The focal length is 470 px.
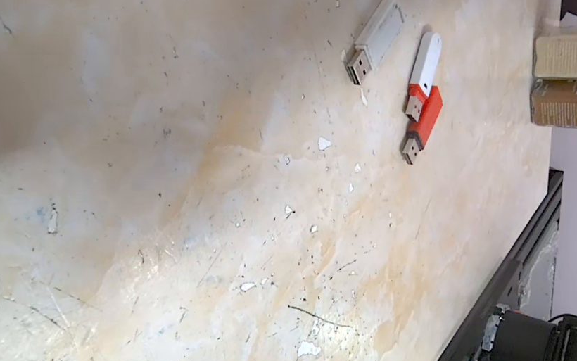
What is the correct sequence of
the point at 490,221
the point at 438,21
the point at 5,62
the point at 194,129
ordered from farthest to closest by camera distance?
the point at 490,221 > the point at 438,21 > the point at 194,129 > the point at 5,62

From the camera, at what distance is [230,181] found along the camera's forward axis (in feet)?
0.650

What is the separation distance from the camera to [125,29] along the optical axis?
158 mm

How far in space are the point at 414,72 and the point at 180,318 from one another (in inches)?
8.00

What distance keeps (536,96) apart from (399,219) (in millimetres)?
293

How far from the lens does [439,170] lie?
0.355 m

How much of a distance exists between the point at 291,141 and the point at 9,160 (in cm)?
11.9

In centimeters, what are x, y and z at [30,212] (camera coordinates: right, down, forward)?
(-7.4, 0.9, 14.2)

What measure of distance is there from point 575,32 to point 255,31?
0.418 metres

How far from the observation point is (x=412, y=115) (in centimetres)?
30.0

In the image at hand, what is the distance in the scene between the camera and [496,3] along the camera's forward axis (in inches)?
15.53

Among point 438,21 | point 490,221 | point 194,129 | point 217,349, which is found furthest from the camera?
point 490,221

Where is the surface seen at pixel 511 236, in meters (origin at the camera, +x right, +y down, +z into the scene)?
(0.261, 0.062, 0.530)

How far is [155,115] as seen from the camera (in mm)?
169

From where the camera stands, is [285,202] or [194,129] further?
[285,202]

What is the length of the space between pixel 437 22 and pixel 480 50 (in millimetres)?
87

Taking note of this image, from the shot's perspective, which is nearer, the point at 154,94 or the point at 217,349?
the point at 154,94

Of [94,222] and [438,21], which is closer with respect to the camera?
[94,222]

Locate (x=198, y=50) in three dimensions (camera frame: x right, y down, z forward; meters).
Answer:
(-0.032, -0.044, 0.179)

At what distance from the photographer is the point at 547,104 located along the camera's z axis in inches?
19.71

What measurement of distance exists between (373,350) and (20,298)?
231 millimetres

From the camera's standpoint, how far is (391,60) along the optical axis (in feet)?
0.926

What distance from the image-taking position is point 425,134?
1.020 feet
